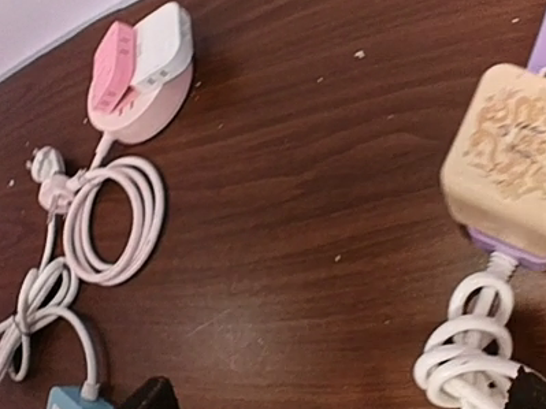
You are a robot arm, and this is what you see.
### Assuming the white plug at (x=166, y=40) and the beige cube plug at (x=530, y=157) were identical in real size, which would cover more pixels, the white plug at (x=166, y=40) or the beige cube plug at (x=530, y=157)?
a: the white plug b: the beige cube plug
b: the beige cube plug

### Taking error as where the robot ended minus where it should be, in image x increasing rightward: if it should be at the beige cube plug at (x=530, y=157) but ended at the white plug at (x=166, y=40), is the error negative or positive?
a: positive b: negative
b: negative

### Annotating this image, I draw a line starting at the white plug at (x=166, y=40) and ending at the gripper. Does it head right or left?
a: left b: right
b: right

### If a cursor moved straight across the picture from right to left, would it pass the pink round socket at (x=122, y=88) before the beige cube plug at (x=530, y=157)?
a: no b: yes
a: no

